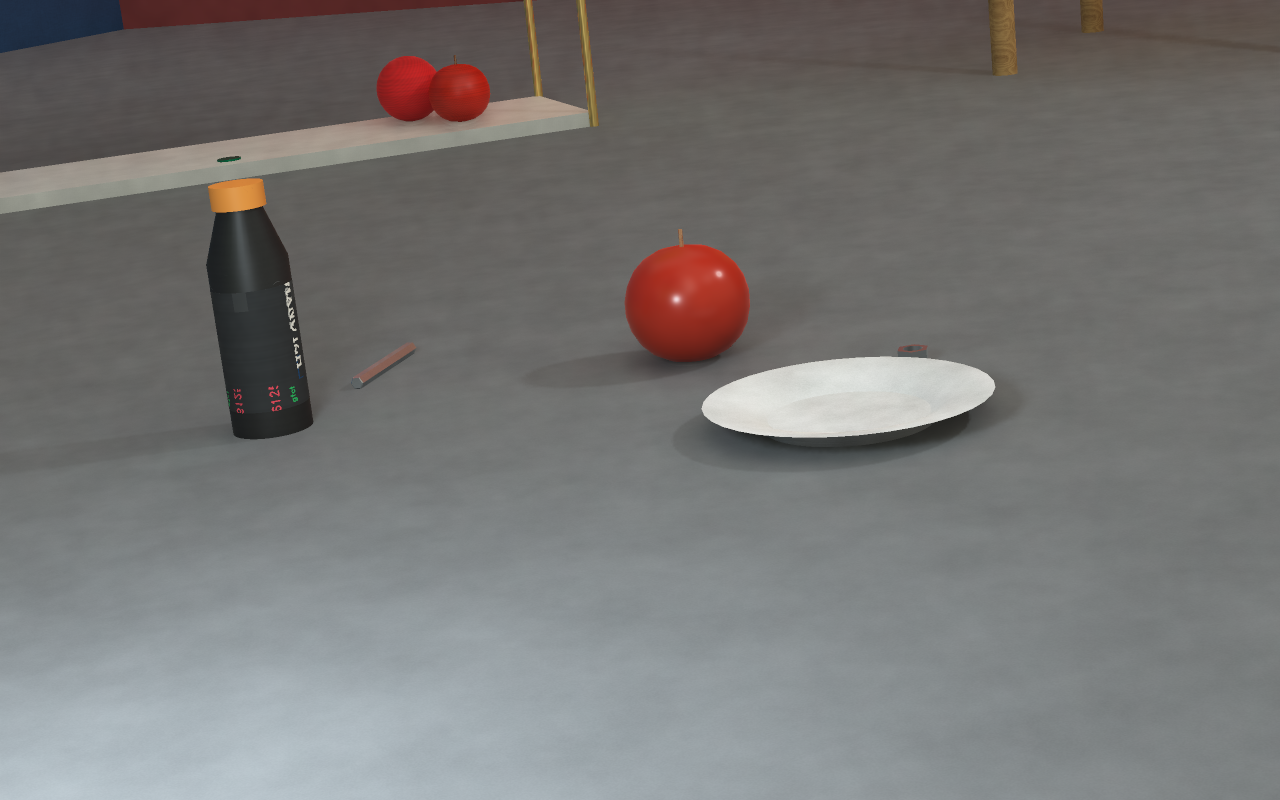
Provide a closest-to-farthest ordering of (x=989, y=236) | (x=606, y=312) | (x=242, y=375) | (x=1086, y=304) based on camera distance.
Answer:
(x=242, y=375)
(x=1086, y=304)
(x=606, y=312)
(x=989, y=236)

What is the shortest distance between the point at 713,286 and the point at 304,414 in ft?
0.793

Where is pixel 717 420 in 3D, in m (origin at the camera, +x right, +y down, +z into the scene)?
(0.039, 0.010, 1.045)

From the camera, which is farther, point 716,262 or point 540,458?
point 716,262

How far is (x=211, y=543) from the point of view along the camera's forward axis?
3.227ft

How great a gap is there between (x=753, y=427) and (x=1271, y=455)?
0.247 metres

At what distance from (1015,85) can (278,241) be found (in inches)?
50.60

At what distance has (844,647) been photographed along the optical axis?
2.556ft

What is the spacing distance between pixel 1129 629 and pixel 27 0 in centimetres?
417.6

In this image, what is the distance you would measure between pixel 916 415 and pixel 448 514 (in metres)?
0.243

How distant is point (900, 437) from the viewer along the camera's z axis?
1.031 metres

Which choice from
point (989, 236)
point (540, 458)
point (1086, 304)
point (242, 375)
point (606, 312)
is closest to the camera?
point (540, 458)

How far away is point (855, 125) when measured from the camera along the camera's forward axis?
2.090 m

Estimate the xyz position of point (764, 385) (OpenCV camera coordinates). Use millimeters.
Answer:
(66, -8, 1111)

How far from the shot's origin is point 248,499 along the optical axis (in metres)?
1.047

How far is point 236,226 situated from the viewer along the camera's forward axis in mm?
1134

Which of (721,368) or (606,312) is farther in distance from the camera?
(606,312)

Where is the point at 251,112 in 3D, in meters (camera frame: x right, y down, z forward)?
(-0.521, -0.385, 2.799)

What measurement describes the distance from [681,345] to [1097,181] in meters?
0.583

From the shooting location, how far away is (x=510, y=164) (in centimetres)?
207.9

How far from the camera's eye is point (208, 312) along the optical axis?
4.977ft

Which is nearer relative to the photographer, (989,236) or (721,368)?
(721,368)

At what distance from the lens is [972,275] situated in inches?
53.94
